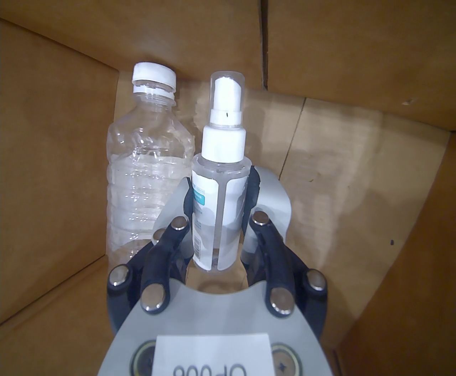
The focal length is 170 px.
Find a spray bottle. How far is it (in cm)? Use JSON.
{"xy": [221, 170], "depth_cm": 9.6}
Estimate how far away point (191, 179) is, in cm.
12.0
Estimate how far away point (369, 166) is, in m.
0.121
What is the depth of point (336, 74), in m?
0.086
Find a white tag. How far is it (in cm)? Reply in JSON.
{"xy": [179, 355], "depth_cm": 4.5}
